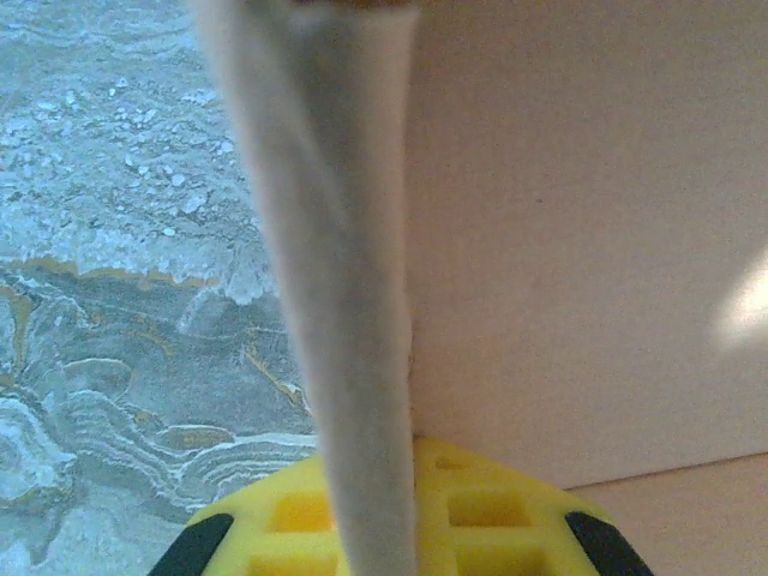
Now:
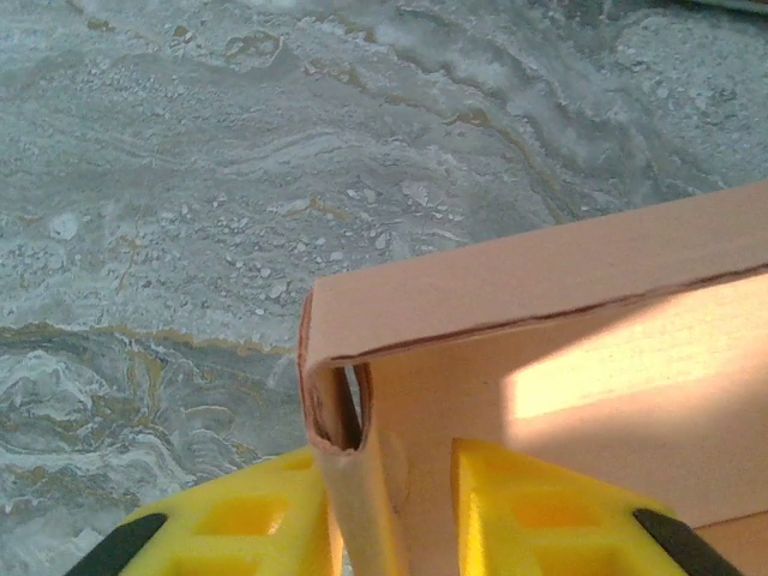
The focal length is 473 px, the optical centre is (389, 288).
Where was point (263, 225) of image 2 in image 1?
[176, 118]
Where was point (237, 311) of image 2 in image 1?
[138, 231]
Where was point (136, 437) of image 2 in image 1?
out of view
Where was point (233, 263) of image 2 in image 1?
[134, 168]
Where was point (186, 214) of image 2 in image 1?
[72, 104]
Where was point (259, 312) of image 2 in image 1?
[169, 232]
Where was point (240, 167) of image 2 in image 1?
[147, 44]
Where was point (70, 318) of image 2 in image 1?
out of view
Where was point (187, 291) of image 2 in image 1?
[71, 205]
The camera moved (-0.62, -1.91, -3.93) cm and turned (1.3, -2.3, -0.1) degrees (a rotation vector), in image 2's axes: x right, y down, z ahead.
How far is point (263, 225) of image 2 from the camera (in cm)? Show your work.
Match in image 1: (176, 118)
Lens distortion: small
Corrected for the turn = (176, 118) rotated by (-1.3, 2.3, 0.1) degrees = (200, 132)
Disparity in y = 132 - 225 = -93 px
Pixels from centre = 132 - 288 = -156 px
Depth = (focal length * move down - pixels from centre * move ahead) / disparity = (473 * (-1.91) - (-156) * (-3.93)) / (-93) = (-903.43 - 613.08) / (-93) = -1516.51 / (-93) = 16.3 cm
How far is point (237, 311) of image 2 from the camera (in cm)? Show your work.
Match in image 1: (138, 231)
Lens distortion: small
Corrected for the turn = (138, 231) rotated by (-1.3, 2.3, 0.1) degrees = (163, 242)
Disparity in x = 163 - 237 = -74 px
Pixels from centre = 163 - 389 = -226 px
Depth = (focal length * move right - pixels from centre * move ahead) / disparity = (473 * (-0.62) - (-226) * (-3.93)) / (-74) = (-293.26 - 888.18) / (-74) = -1181.44 / (-74) = 16.0 cm
